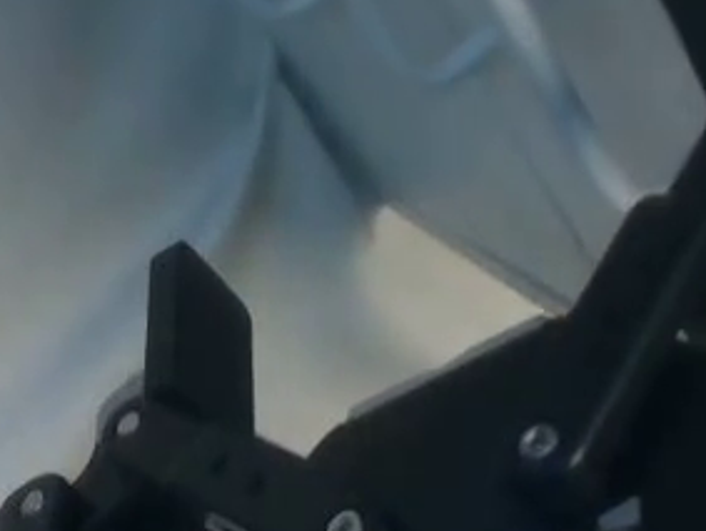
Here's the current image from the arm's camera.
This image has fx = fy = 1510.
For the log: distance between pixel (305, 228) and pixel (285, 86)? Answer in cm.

5.3 centimetres

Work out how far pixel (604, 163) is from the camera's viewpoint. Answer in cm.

25.1 centimetres

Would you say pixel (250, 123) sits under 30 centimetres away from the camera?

no

